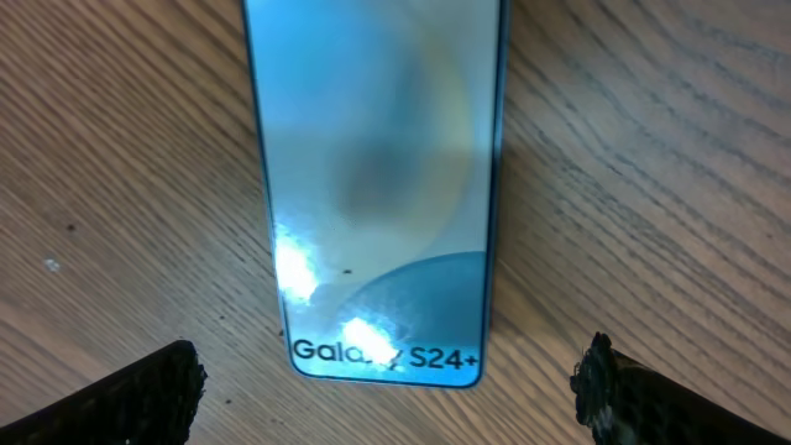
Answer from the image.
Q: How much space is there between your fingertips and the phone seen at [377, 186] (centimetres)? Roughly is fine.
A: About 6 cm.
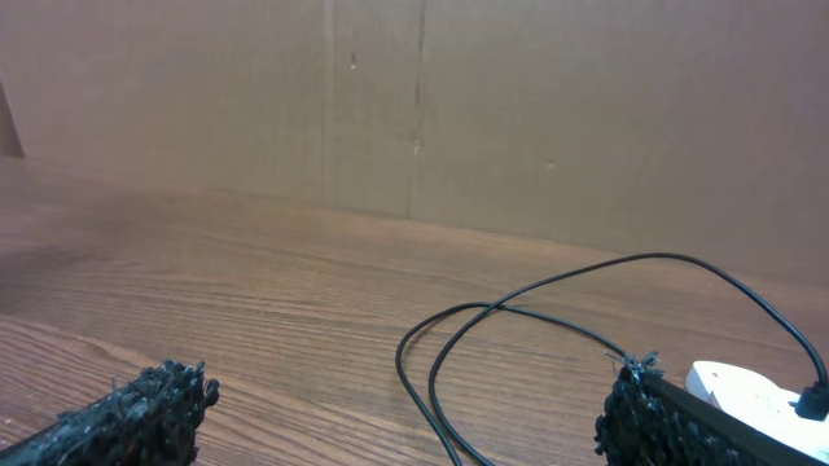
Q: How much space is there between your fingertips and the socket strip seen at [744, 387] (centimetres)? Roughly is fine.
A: About 36 cm.
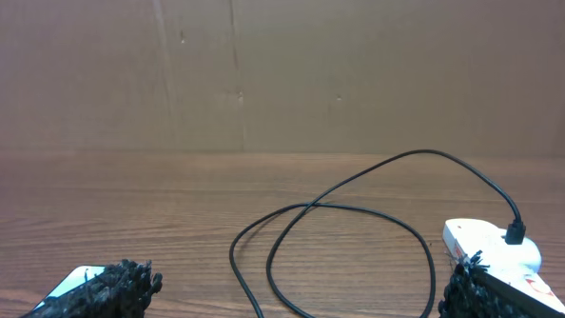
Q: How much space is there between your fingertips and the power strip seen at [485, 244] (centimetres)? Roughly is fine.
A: About 27 cm.
